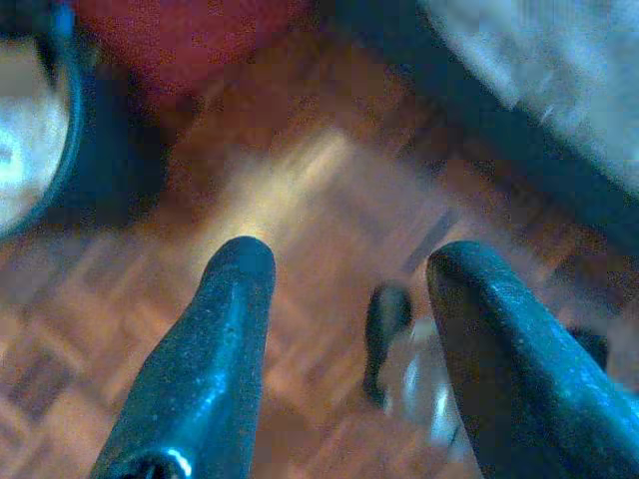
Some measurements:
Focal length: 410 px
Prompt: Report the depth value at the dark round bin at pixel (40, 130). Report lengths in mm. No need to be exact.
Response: Approx. 458 mm

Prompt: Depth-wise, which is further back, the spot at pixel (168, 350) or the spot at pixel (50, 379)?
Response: The spot at pixel (50, 379)

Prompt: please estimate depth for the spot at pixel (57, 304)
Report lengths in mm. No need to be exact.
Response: Approx. 655 mm

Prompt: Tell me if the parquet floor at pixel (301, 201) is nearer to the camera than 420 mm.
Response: No

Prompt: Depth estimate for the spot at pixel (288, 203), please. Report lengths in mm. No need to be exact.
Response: Approx. 644 mm

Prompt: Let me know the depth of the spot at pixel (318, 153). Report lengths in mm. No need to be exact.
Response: Approx. 643 mm

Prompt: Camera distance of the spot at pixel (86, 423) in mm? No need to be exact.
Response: Approx. 652 mm

